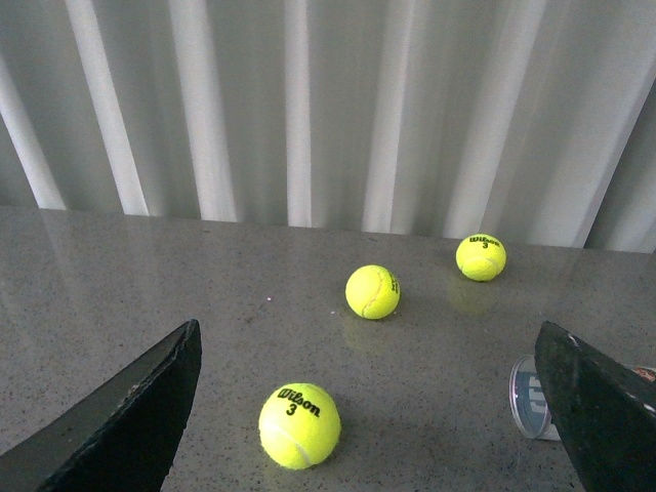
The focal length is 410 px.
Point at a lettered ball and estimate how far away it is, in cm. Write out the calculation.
Location: (482, 251)
Opposite edges: (456, 257), (505, 257)
Apparent span = 505 − 456 = 49 px
True span ≈ 6.7 cm
Distance from the camera = focal length × true span / apparent span = 410 × 6.7 / 49 = 56.1 cm
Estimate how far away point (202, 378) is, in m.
0.419
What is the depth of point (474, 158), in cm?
63.2
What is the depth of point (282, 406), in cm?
32.7
